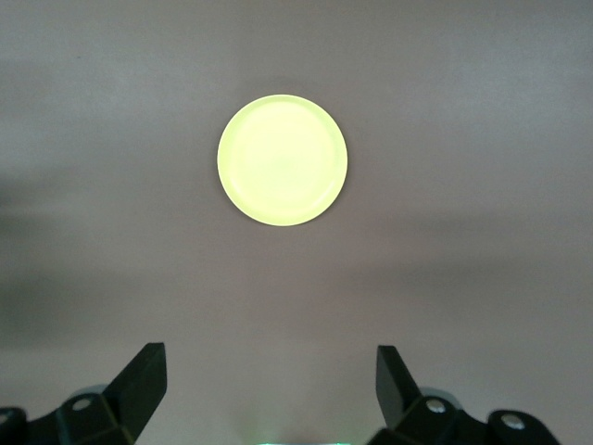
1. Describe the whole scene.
A round, pale yellow-green disc that looks like a plate lies on a plain grey surface. Two black gripper fingers with metal screws reach in from the bottom corners, and soft shadows fall across the surface. A thin sliver of something bright green-blue shows at the bottom edge between the fingers.
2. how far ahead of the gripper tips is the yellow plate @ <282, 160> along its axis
376 mm.
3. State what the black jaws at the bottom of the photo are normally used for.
They are used for gripping and picking up objects.
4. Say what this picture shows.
It shows a round yellow-green disc, resembling a plate, on a grey surface in front of a black two-fingered gripper.
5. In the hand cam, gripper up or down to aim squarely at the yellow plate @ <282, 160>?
Up.
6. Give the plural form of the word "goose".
The plural of "goose" is "geese".
